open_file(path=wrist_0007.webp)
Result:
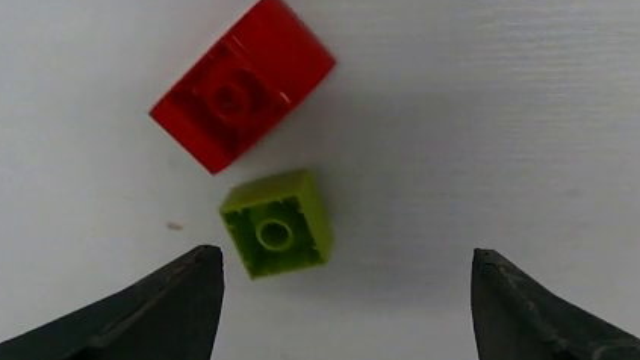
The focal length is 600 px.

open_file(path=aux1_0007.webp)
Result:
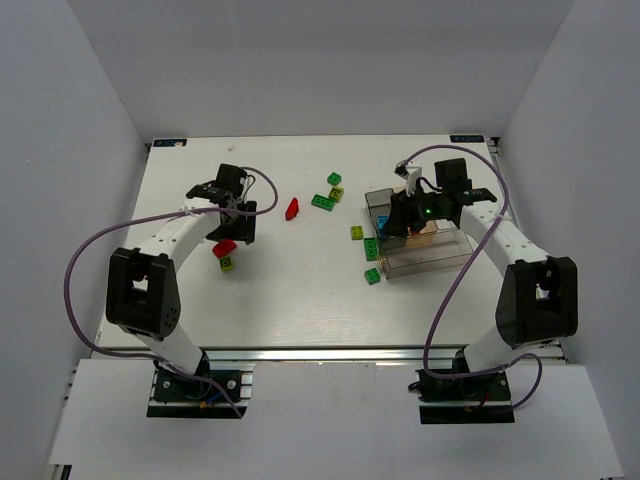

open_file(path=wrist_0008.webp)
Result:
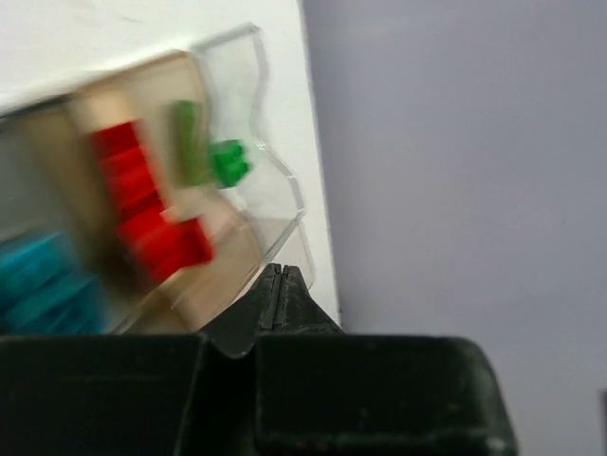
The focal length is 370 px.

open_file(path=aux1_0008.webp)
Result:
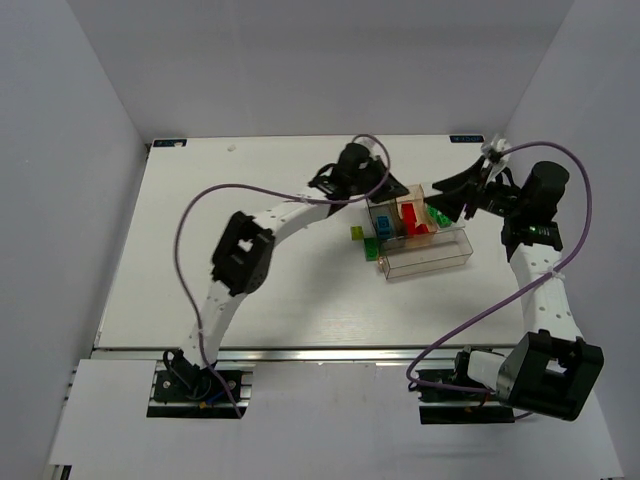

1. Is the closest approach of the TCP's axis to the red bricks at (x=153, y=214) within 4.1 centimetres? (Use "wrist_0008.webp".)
Nope
